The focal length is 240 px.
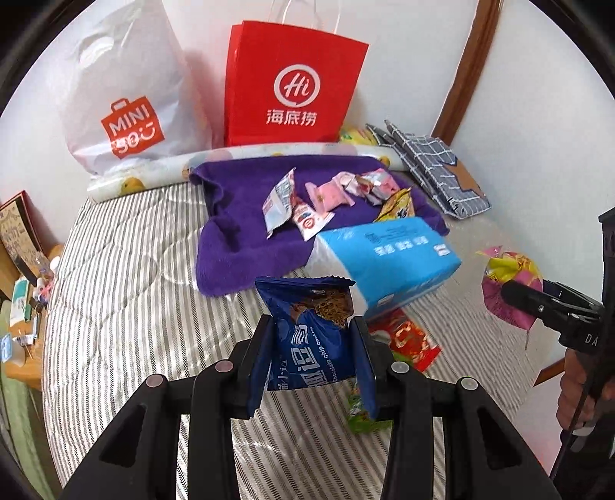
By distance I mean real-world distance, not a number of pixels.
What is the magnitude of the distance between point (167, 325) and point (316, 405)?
149 mm

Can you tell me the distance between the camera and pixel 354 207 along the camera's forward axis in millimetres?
356

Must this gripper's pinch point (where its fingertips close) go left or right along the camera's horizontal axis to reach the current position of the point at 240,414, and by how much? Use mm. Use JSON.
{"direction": "left", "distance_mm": 23}

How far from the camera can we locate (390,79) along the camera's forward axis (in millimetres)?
468

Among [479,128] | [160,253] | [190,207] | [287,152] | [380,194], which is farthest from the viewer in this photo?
[479,128]

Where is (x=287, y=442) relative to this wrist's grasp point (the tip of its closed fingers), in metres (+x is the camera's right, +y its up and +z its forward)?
(-0.019, -0.102, 0.010)

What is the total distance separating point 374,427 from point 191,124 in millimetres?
454

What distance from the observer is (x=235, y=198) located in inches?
12.47

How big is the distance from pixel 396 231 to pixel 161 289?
0.833ft

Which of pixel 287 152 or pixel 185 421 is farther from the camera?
pixel 287 152

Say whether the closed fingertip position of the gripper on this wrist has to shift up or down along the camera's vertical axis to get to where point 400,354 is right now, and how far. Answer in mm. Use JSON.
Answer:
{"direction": "down", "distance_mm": 46}

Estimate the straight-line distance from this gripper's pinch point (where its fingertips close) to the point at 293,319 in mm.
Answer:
23

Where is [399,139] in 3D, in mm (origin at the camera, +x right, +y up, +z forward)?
(204, 288, 471)

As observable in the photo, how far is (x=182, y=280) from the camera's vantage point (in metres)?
0.220

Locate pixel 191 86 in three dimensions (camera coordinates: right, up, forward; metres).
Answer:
(-0.194, 0.282, 0.264)

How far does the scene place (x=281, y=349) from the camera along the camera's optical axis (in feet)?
0.352

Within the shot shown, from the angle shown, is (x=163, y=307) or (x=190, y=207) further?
(x=190, y=207)

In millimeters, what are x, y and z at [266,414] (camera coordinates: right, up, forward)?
(-35, -117, 154)

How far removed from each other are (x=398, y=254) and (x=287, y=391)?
157 millimetres

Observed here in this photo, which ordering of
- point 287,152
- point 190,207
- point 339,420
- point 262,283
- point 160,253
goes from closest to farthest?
point 262,283 < point 339,420 < point 160,253 < point 190,207 < point 287,152

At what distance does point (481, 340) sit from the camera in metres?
0.235

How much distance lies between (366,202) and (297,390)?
304 millimetres

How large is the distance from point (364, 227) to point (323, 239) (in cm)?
4.9

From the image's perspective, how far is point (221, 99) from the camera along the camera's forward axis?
1.240ft

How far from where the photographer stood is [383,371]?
7.5 cm

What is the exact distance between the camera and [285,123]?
38.5 centimetres

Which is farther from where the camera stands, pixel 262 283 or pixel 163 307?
pixel 163 307
